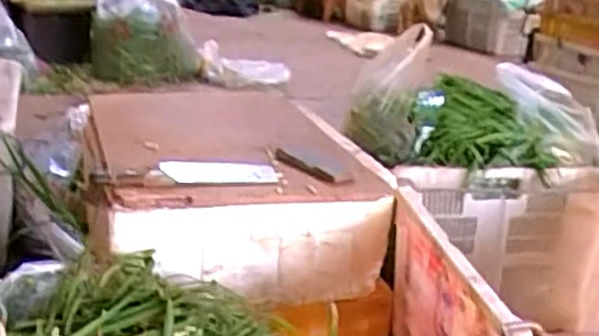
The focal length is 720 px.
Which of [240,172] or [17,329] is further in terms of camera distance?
[240,172]

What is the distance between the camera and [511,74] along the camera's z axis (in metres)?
1.566

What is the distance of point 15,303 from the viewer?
3.472 feet

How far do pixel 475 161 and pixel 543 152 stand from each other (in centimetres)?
15.8

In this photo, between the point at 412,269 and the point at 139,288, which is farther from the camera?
the point at 412,269

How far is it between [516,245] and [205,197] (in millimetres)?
731

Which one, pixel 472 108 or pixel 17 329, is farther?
pixel 472 108

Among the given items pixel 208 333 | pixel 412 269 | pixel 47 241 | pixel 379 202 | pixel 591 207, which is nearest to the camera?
pixel 208 333

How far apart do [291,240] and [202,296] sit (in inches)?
8.02

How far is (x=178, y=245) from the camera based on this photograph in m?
1.166

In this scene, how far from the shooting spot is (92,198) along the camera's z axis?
3.849 ft

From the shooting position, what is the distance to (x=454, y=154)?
1382 millimetres

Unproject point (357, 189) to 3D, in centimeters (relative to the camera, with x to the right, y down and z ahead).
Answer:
(9.3, 3.4, 114.3)

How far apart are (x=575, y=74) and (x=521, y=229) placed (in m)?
1.052

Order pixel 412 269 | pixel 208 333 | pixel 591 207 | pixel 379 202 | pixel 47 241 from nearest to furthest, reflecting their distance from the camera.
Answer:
1. pixel 208 333
2. pixel 379 202
3. pixel 412 269
4. pixel 591 207
5. pixel 47 241

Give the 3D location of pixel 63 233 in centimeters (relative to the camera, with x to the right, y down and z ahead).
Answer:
(-59.4, 16.5, 179.7)

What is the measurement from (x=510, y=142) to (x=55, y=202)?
116.1cm

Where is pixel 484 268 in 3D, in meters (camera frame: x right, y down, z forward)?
(0.393, 0.212, 1.523)

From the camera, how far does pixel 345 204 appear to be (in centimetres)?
113.6

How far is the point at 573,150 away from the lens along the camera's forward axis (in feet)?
4.680

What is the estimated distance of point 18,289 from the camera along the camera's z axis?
1047 millimetres

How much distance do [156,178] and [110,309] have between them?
0.210 meters

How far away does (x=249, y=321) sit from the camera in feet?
3.332
